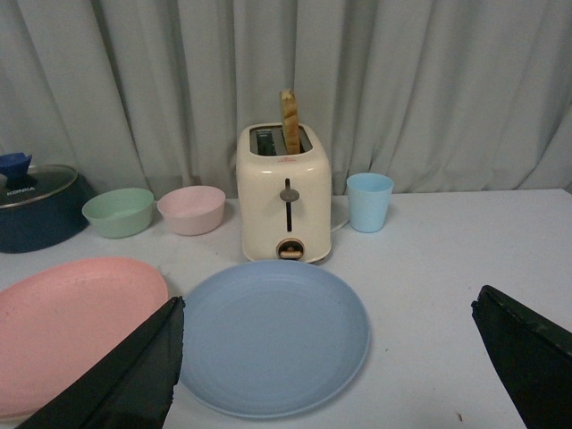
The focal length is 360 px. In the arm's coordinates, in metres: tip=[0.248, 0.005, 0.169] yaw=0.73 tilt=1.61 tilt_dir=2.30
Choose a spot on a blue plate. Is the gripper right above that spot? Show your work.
Blue plate: at (267, 336)
Spot straight below the gripper: below the picture
Gap right in the picture: about -0.038 m
Gap up in the picture: about 0.227 m
Picture right, in the arm's axes = (cos(yaw), sin(yaw)) = (cos(0.73), sin(0.73)) = (0.745, 0.667)
Picture up, in the arm's axes = (-sin(yaw), cos(yaw)) = (-0.667, 0.745)
Move = gap right * picture right + gap up * picture up = -0.038 * (0.745, 0.667) + 0.227 * (-0.667, 0.745) = (-0.180, 0.144) m
New position = tip + move = (0.248, 0.005) + (-0.180, 0.144) = (0.068, 0.149) m
Length of the move = sqrt((-0.180)^2 + 0.144^2) = 0.231 m
Lined up (within 0.02 m)? 0.231 >= 0.02, so no
